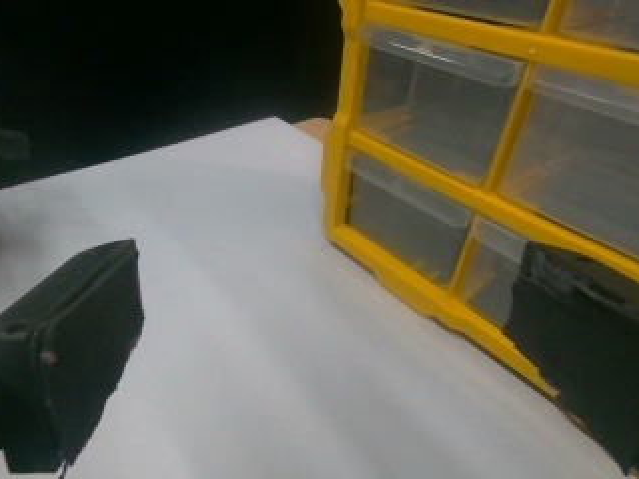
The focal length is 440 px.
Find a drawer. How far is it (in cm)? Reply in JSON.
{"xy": [442, 84], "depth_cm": 28.2}
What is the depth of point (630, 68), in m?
0.197
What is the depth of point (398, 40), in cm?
28.5
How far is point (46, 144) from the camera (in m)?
0.529
